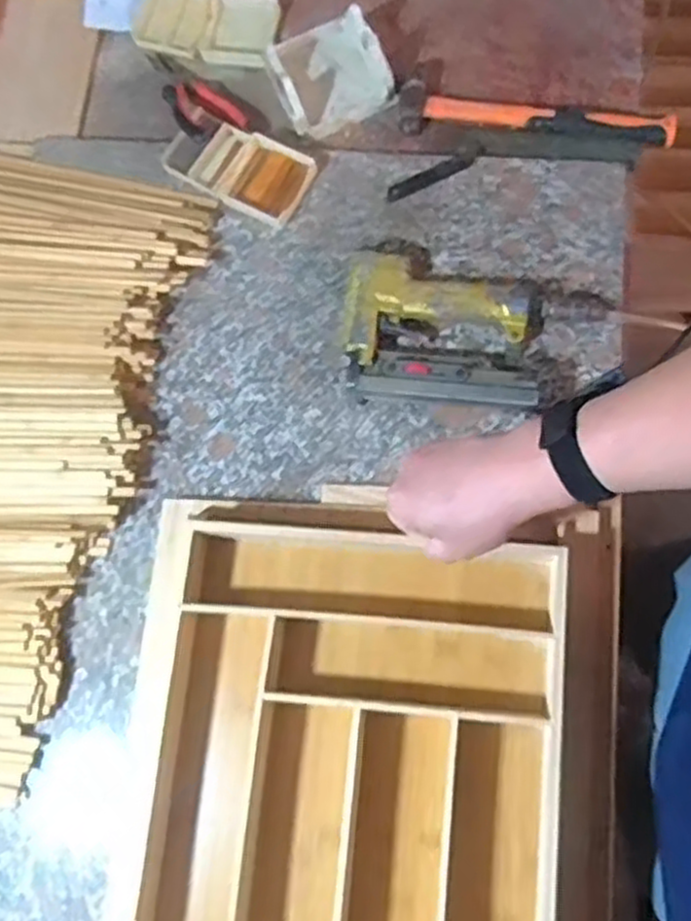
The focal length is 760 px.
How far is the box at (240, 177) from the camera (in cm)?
74.8
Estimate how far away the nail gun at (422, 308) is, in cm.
70.5
